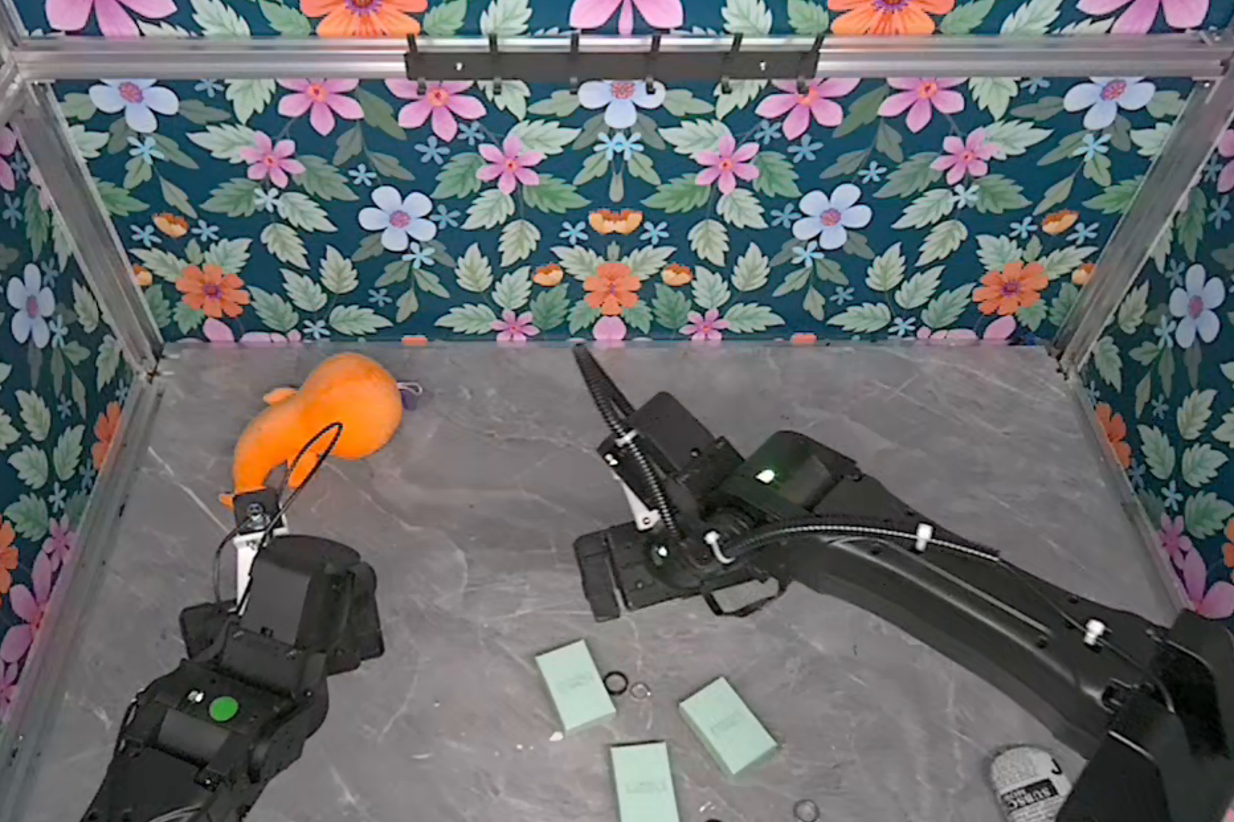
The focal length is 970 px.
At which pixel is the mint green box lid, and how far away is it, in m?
(645, 794), 0.856 m
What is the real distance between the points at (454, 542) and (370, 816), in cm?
29.6
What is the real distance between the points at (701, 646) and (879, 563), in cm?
46.7
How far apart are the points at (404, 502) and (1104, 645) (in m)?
0.750
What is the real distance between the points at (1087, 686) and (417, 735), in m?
0.613
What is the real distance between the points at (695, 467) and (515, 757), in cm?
41.2
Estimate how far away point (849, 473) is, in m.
0.575
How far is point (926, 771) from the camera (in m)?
0.895
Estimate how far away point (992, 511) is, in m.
1.077
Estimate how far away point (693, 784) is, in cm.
88.5
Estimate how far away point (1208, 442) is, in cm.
103.0
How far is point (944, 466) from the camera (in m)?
1.112
